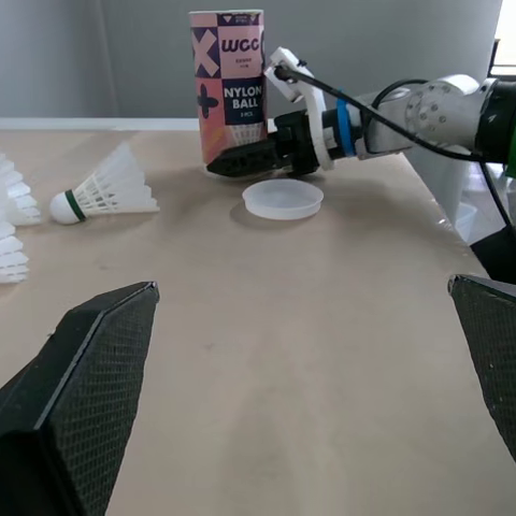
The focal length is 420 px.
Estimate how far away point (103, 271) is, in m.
0.277
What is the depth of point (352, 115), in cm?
39.2
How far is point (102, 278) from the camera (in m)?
0.269
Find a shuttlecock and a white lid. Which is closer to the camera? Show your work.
Shuttlecock: at (115, 188), depth ≈ 33.5 cm
White lid: at (277, 199), depth ≈ 37.3 cm
Comparison: 33.5 < 37.3
Closer: shuttlecock
